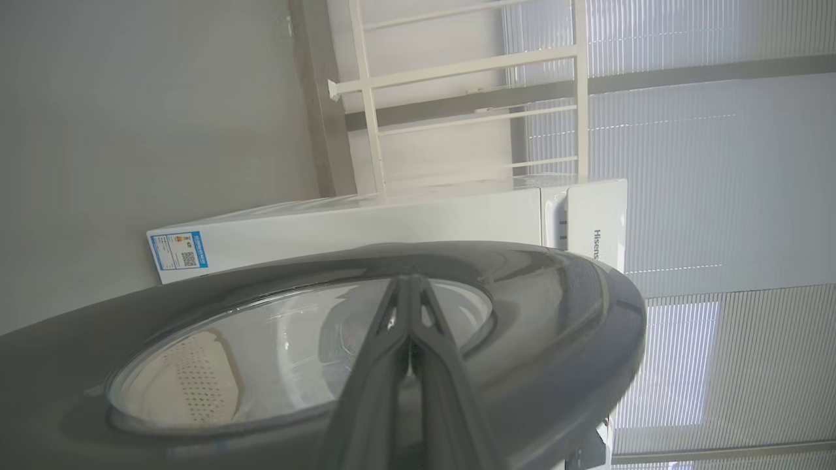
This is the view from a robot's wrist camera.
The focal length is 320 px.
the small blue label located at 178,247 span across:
2.5 in
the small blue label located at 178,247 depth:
21.1 in
